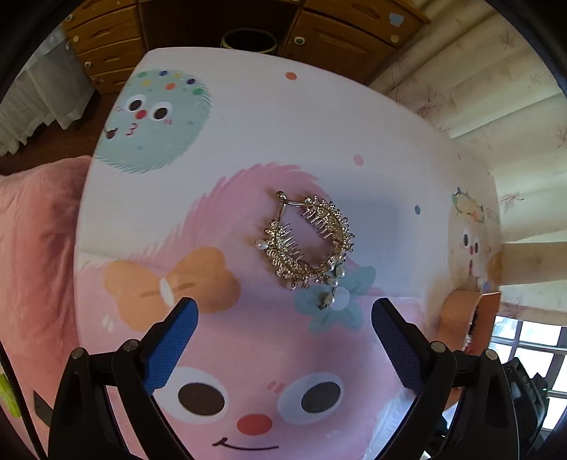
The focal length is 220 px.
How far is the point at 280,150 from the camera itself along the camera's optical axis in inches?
6.76

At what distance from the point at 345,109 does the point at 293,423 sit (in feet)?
1.073

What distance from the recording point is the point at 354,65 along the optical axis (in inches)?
21.45

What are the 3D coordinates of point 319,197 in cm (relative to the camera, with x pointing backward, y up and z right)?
(-17.6, 3.5, 3.1)

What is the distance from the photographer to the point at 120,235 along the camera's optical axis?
0.135m

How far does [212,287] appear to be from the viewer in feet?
0.501

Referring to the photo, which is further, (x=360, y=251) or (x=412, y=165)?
(x=412, y=165)

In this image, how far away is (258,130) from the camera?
0.168 meters

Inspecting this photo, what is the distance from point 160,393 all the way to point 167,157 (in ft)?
0.661

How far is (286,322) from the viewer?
0.165 meters

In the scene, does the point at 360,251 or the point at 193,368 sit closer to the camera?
the point at 193,368

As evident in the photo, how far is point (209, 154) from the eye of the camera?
0.514ft

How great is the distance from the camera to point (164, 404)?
0.433 ft

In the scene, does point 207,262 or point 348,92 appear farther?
point 348,92

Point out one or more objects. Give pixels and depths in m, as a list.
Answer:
- cartoon-printed tabletop (248,117): 0.166 m
- pink plastic tray (457,315): 0.188 m

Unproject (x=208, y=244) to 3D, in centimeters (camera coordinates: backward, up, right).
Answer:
(-15.4, -0.3, -5.4)

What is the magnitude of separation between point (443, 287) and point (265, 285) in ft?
0.740

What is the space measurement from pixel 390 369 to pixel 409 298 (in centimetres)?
8.4
